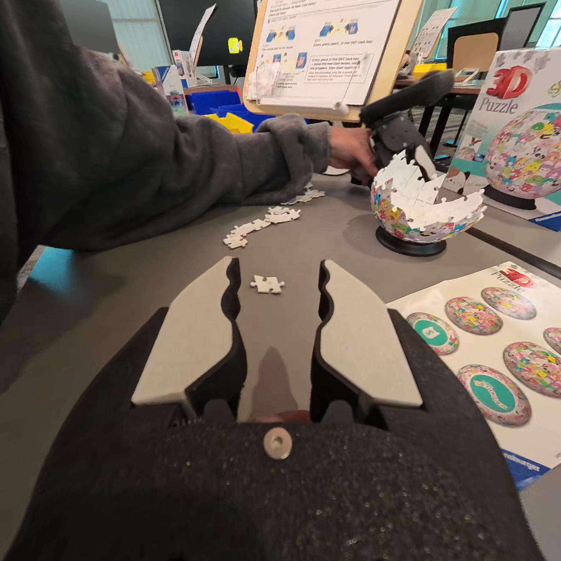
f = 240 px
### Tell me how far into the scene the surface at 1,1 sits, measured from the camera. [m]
0.168 metres

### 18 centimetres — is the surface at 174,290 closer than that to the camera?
Nope

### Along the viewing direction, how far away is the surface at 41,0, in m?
0.182 metres

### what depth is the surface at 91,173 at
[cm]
25.2 centimetres

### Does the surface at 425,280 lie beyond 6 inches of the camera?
Yep

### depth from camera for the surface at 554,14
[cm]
405.9 centimetres

